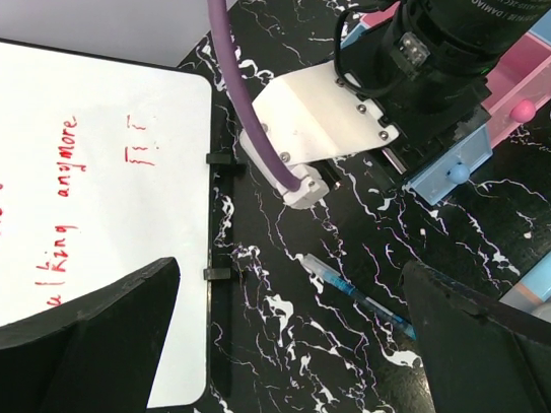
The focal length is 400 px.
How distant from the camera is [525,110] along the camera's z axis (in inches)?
12.59

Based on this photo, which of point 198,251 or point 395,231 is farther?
point 198,251

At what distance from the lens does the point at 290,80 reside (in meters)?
0.206

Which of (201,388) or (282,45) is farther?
(282,45)

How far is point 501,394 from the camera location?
3.08 inches

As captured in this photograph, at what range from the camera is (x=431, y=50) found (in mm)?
188

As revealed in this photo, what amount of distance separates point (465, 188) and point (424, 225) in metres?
0.052

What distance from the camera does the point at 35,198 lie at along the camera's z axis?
1.447 feet

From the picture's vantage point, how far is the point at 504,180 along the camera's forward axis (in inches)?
14.01

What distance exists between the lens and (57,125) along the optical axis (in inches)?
18.47

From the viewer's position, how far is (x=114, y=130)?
0.488 metres

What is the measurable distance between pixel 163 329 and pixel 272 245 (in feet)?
1.086

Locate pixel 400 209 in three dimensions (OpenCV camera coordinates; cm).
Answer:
(12.8, 0.3, 39.9)

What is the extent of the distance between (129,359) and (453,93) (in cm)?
19.8

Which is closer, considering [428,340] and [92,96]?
[428,340]

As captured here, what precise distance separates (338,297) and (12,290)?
13.11 inches

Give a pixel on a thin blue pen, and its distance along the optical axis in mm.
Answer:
[360,294], 391 mm

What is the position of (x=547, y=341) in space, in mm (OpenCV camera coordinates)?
(52, 26, 71)
